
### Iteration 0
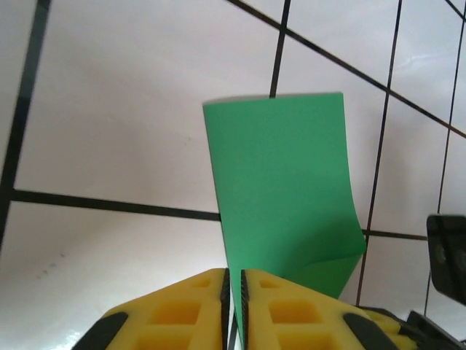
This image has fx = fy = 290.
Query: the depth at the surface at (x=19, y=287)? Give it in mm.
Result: 95 millimeters

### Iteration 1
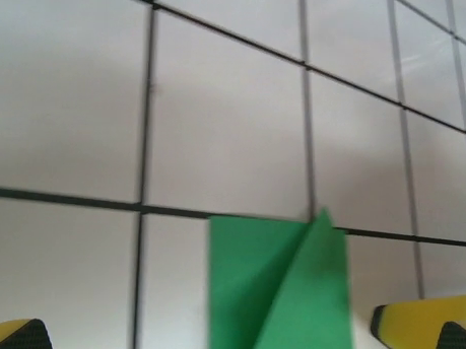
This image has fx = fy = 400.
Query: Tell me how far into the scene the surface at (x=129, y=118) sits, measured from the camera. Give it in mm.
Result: 175 millimeters
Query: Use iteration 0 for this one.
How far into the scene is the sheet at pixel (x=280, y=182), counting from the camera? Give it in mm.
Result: 152 millimeters
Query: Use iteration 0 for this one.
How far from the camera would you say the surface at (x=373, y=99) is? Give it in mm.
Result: 192 millimeters
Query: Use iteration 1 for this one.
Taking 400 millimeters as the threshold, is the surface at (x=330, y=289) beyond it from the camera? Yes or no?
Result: No
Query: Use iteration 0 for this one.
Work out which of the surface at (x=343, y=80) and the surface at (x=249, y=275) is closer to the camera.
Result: The surface at (x=249, y=275)
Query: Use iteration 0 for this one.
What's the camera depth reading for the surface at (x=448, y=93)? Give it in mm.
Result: 249 millimeters
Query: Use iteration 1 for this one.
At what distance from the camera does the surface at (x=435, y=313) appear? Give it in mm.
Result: 143 millimeters
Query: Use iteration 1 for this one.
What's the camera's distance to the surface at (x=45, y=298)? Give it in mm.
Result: 141 millimeters
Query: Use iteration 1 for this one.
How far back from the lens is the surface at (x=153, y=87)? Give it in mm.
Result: 186 millimeters
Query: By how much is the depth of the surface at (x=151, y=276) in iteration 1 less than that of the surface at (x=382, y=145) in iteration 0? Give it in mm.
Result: 36 millimeters
